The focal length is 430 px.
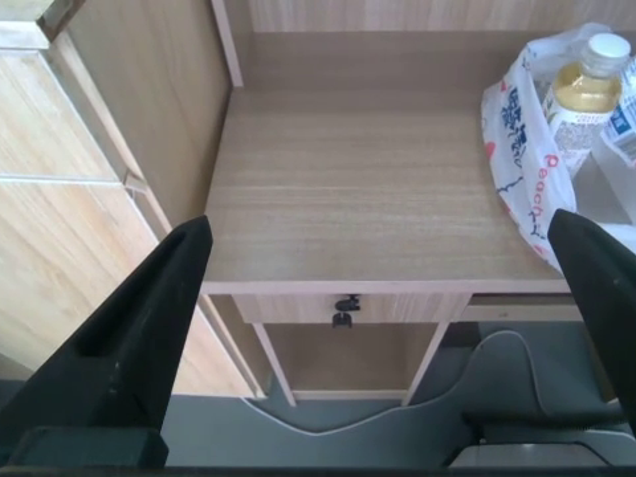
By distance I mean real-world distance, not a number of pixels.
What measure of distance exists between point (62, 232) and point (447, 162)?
1.455 feet

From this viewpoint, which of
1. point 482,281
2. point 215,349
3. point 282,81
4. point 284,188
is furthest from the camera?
point 215,349

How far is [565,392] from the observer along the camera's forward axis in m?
1.02

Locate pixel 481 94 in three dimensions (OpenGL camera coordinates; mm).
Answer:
(231, 203, -608)

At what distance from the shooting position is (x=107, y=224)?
0.45 m

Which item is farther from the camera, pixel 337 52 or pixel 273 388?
pixel 273 388

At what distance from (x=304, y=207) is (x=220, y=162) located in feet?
0.42

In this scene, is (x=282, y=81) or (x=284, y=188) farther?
(x=282, y=81)

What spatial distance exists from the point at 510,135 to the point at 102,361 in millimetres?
487

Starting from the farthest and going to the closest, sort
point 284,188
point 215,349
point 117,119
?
point 215,349 → point 284,188 → point 117,119

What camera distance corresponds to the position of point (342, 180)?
525mm

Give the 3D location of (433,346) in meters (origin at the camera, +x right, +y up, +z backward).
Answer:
(0.186, -0.174, -0.691)

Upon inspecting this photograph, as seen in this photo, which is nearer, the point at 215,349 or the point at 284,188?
the point at 284,188

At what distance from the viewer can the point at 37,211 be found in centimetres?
44.2

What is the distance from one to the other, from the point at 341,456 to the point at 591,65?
0.89m

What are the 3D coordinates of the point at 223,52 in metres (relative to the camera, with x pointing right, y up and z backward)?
(-0.129, 0.253, -0.602)

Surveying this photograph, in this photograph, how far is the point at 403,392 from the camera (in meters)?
0.95

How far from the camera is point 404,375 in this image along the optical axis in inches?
37.67

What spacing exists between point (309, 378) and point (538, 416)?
549 mm

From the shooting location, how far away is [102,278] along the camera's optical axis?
0.55 m

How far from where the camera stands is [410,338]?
88.5 centimetres

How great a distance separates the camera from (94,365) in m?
0.08

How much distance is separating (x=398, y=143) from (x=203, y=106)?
0.25 meters
